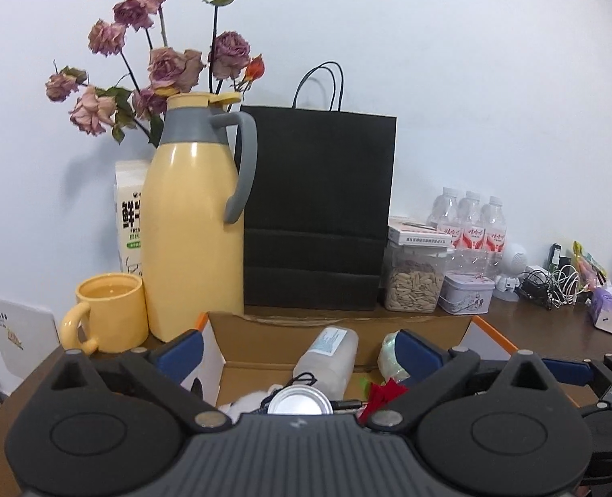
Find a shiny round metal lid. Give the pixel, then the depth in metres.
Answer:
(300, 400), 0.178 metres

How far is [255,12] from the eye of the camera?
18.50 inches

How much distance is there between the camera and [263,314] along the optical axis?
47.0 centimetres

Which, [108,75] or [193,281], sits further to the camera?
[108,75]

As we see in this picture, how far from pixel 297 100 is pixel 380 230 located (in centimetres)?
29.0

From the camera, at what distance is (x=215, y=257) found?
338 millimetres

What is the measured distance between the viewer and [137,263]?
0.404 metres

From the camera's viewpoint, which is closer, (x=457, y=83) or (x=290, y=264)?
(x=290, y=264)

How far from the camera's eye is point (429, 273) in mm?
483

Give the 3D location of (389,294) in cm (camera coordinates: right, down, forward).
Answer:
(14.4, 7.9, 50.2)

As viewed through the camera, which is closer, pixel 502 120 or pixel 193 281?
pixel 193 281

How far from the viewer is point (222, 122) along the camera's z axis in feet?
1.026

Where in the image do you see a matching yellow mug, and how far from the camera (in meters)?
[112,311], 0.295 meters

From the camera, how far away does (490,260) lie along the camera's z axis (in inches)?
22.35

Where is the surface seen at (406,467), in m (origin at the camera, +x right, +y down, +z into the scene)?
(0.019, 0.040, 0.043)

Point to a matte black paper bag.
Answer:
(318, 206)

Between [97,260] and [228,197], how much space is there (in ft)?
1.537

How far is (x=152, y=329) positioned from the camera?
351 mm

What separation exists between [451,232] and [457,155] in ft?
0.561

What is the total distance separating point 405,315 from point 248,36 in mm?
611
